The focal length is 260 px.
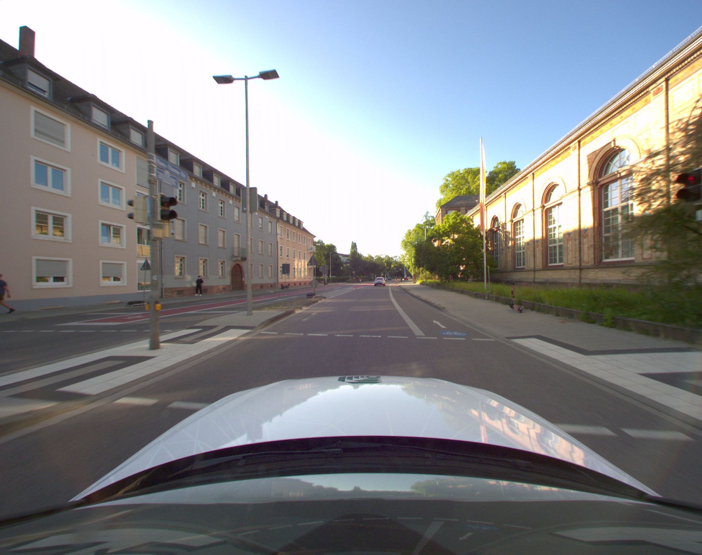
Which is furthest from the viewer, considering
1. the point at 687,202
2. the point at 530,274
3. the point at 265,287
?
the point at 265,287

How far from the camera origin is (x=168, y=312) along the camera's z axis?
504 inches

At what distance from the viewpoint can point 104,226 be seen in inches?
699

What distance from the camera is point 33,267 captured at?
46.0 feet

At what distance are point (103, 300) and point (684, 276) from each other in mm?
27321

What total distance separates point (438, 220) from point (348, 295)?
48123mm

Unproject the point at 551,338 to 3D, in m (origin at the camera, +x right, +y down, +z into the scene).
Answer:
(4.67, 1.46, 6.26)

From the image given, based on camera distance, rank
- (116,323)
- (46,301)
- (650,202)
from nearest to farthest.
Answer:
(650,202)
(116,323)
(46,301)

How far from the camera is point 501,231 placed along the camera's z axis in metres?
26.9

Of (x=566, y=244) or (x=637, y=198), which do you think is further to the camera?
(x=566, y=244)

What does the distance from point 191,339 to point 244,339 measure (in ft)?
3.93

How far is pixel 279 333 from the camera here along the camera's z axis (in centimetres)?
720

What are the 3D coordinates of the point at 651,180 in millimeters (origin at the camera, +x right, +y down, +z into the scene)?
(7343, -2332, 6534)

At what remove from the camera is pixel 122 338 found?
671 centimetres

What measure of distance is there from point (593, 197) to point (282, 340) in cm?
1851

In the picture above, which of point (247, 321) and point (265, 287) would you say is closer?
point (247, 321)

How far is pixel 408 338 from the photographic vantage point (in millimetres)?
6521

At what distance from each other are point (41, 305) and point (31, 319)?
4319mm

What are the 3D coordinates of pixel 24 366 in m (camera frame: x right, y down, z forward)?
(-5.78, 1.56, 4.58)

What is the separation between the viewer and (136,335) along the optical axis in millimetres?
7251

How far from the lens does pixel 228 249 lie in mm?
30744

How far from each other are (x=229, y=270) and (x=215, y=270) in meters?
2.29

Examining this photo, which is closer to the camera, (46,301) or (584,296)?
(584,296)
